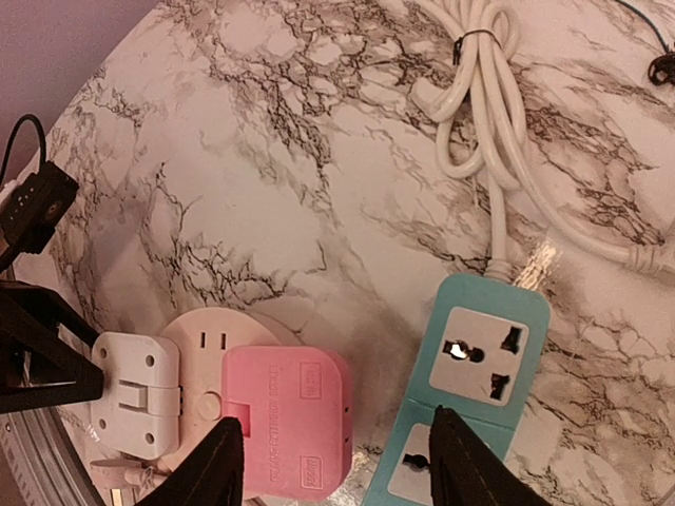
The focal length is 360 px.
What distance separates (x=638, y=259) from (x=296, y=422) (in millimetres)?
172

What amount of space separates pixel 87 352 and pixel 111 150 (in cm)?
18.0

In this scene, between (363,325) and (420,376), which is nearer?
(420,376)

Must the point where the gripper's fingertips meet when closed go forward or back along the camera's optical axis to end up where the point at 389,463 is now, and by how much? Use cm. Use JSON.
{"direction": "forward", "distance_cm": 3.6}

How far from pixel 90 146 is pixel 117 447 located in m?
0.288

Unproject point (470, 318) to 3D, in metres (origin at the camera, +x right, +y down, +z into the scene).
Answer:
(0.056, 0.027, 0.135)

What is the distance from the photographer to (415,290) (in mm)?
175

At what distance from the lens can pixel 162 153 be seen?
258 millimetres

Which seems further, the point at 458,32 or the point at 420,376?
the point at 458,32

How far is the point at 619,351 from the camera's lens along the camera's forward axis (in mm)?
134

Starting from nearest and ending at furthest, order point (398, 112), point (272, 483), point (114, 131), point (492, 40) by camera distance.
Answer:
1. point (272, 483)
2. point (492, 40)
3. point (398, 112)
4. point (114, 131)

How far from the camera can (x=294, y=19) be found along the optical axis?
0.254 metres

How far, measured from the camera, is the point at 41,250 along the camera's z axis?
182 mm

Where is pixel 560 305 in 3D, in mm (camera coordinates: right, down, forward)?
(112, 26, 150)

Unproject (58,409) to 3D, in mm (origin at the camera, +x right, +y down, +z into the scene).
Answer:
(-233, 137, 233)

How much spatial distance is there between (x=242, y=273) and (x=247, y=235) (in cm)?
2.3

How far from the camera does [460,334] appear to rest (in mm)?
135

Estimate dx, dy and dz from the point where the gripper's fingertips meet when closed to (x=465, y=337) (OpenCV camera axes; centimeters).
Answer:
(5.3, -1.7, 4.1)

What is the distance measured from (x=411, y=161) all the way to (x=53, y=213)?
21.4 centimetres

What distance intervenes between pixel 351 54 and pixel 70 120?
341 mm

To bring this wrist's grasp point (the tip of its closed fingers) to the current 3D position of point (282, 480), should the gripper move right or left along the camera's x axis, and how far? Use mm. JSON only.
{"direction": "left", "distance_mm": 20}

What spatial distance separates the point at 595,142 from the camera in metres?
0.161

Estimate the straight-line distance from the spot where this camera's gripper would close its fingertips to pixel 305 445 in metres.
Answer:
0.042

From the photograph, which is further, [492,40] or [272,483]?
[492,40]

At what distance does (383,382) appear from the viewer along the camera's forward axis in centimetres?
16.8

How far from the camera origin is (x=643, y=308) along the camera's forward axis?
0.134 meters

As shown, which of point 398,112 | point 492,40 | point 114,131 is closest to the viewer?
point 492,40
